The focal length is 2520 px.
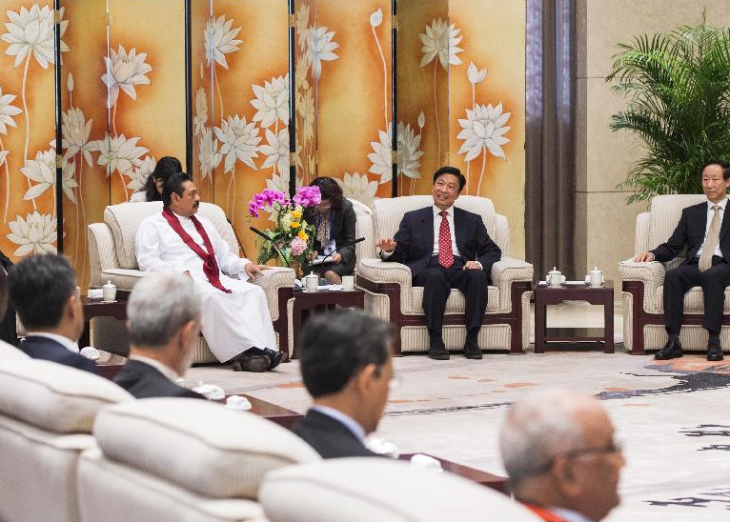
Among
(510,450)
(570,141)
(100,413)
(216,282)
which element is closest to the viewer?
(510,450)

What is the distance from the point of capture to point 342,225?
1728cm

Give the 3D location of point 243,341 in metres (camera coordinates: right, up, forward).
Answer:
(-0.72, -0.48, 14.85)

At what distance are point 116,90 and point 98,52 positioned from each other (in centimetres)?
33

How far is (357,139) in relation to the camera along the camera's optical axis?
20.0 m

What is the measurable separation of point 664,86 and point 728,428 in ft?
24.6

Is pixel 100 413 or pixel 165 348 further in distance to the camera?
pixel 165 348

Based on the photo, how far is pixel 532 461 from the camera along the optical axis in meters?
3.27

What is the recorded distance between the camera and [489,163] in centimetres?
2000

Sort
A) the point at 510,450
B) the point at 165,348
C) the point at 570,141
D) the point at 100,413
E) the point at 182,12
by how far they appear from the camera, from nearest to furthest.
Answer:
the point at 510,450
the point at 100,413
the point at 165,348
the point at 182,12
the point at 570,141

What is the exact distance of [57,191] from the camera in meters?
19.0

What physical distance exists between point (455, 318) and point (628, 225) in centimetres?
638

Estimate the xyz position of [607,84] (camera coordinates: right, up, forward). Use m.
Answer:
(2.11, 1.54, 21.89)

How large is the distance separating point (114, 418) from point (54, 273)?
2.64 m

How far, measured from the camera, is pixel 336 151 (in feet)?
65.8

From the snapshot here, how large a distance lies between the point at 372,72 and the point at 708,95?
2971 mm

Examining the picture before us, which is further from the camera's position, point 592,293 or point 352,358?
point 592,293

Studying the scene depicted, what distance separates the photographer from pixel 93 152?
1923 cm

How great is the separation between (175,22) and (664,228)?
4356 millimetres

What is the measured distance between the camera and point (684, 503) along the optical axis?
8.44 m

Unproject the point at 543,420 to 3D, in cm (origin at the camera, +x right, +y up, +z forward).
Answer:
(23, -21, 328)

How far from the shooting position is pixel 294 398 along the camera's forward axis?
41.9 ft

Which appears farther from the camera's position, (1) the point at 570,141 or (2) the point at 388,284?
(1) the point at 570,141
